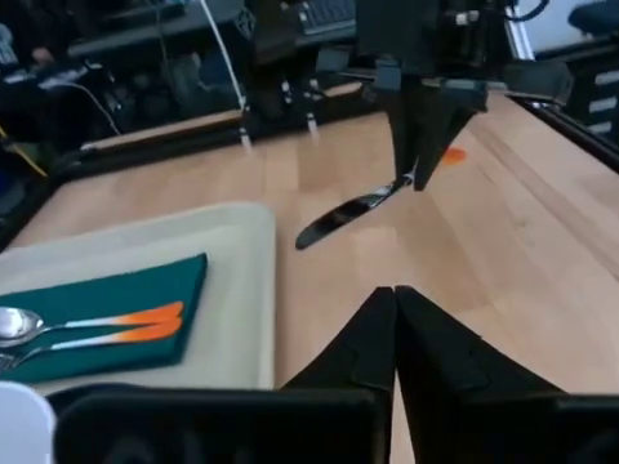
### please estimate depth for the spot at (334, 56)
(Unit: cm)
32.9 cm

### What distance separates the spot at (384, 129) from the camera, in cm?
61.7 cm

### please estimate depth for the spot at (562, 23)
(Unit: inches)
100.5 in

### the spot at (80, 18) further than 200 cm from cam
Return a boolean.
false

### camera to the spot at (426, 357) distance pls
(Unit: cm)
7.2 cm

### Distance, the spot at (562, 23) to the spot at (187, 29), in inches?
104.6 in

